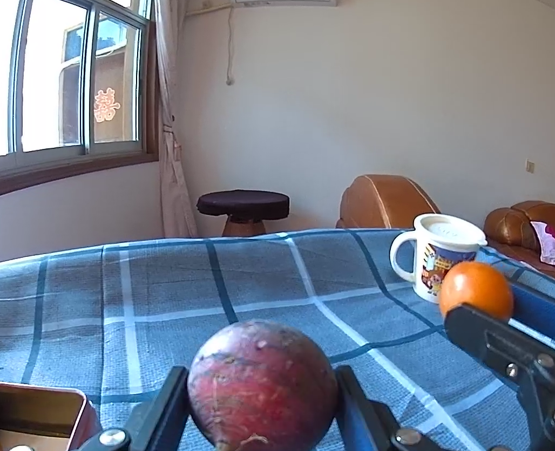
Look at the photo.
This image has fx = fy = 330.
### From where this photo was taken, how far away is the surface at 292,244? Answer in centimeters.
43.2

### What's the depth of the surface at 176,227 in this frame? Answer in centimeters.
240.9

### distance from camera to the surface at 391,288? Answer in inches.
16.8

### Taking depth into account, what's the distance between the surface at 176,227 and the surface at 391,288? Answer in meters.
2.181

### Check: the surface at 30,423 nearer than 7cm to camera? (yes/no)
no

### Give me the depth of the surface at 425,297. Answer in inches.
16.0

